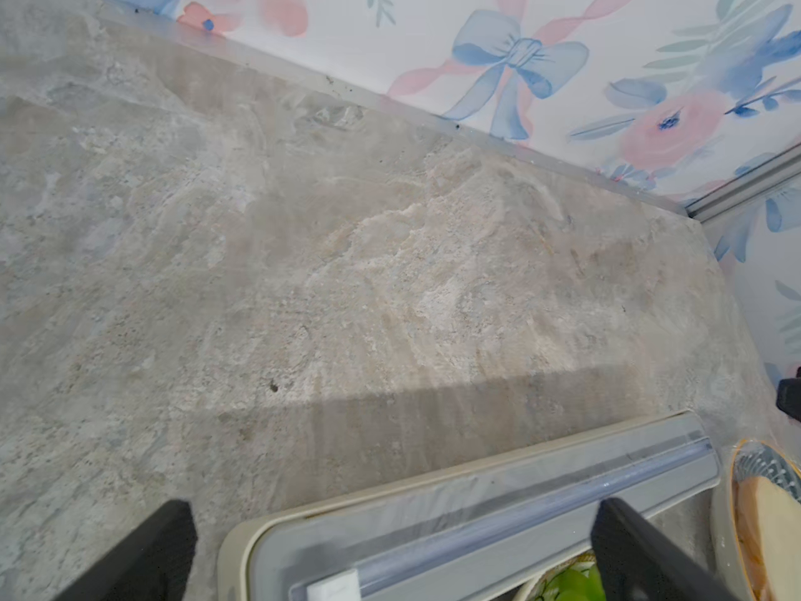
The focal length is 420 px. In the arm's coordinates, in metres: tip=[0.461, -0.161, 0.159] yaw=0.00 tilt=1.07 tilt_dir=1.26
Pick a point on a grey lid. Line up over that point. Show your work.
Grey lid: pixel (423, 518)
Going straight down, the gripper lands at: (287, 522)
Error right in the image ≈ 0.060 m
Error up in the image ≈ 0.002 m
Image right, in the arm's axes = (cos(yaw), sin(yaw)) = (cos(0.00), sin(0.00)) = (1.000, 0.000)
Image up, in the arm's axes = (-sin(yaw), cos(yaw)) = (0.000, 1.000)
Move = error right × image right + error up × image up = 0.060 × (1.000, 0.000) + 0.002 × (0.000, 1.000) = (0.060, 0.002) m
Target = tip + move = (0.461, -0.161) + (0.060, 0.002) = (0.521, -0.159) m
Length of the move = √(0.060² + 0.002²) = 0.060 m
Lined up before the move (within 0.02 m)? 0.060 ≥ 0.02, so no
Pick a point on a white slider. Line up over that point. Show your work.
White slider: pixel (332, 597)
Going straight down, the gripper lands at: (287, 522)
Error right in the image ≈ 0.017 m
Error up in the image ≈ -0.023 m
Image right, in the arm's axes = (cos(yaw), sin(yaw)) = (cos(0.00), sin(0.00)) = (1.000, 0.000)
Image up, in the arm's axes = (-sin(yaw), cos(yaw)) = (0.000, 1.000)
Move = error right × image right + error up × image up = 0.017 × (1.000, 0.000) + (-0.023) × (0.000, 1.000) = (0.017, -0.023) m
Target = tip + move = (0.461, -0.161) + (0.017, -0.023) = (0.478, -0.184) m
Length of the move = √(0.017² + (-0.023)²) = 0.029 m
Lined up before the move (within 0.02 m)? 0.029 ≥ 0.02, so no
